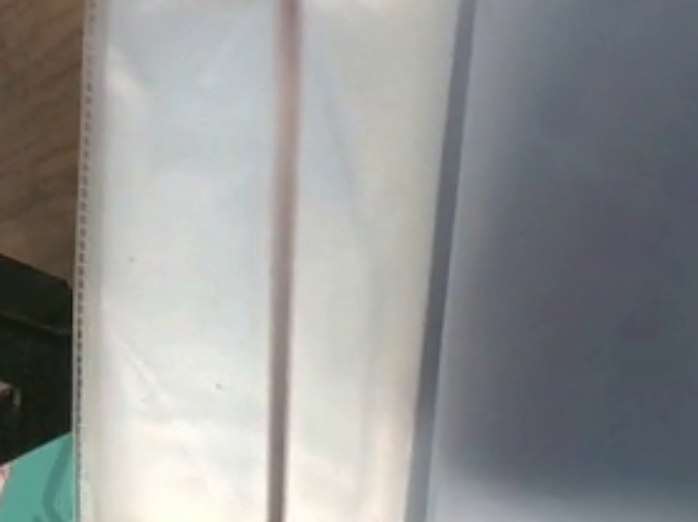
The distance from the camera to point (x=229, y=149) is 15.1 centimetres.
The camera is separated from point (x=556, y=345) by 11.9 centimetres.
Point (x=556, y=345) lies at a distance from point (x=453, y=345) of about 1.4 centimetres.
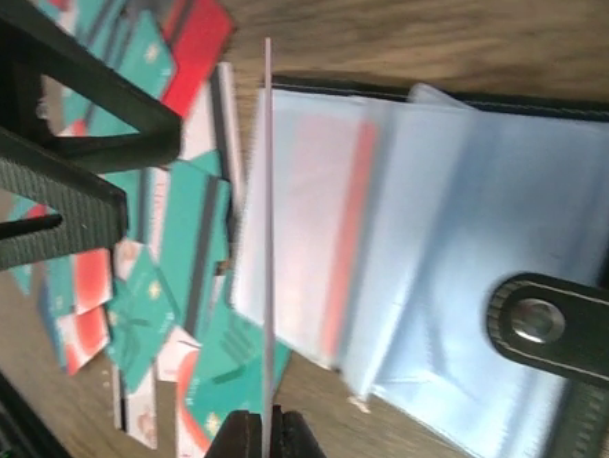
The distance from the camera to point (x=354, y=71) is 20.1 centimetres.
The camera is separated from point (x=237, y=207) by 25.0 centimetres.
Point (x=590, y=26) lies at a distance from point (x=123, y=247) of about 27.4 centimetres.
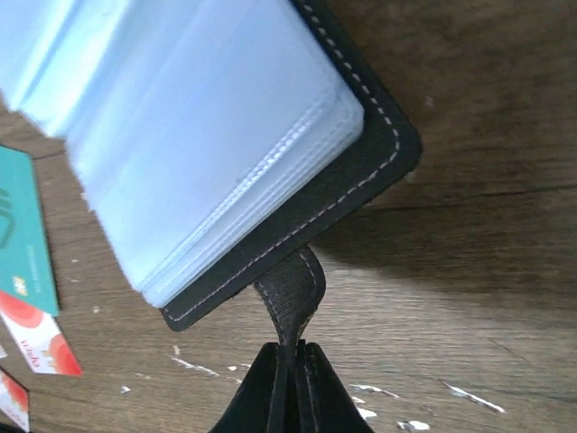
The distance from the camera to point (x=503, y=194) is 9.1 centimetres.
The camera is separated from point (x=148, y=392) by 18.9 centimetres.
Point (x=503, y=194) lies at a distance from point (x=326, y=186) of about 4.4 centimetres.
